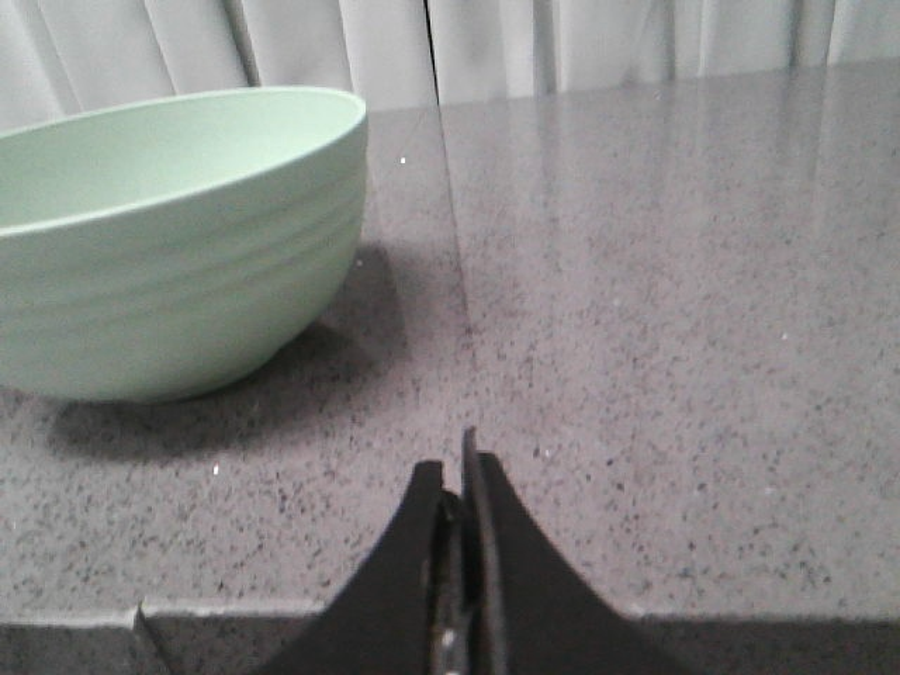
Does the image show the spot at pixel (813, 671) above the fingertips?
No.
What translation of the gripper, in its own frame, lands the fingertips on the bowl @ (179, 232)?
83 millimetres to the left, then 23 millimetres up, then 104 millimetres forward.
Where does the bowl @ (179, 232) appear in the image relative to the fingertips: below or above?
Above.
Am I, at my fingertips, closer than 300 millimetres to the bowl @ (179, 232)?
Yes.
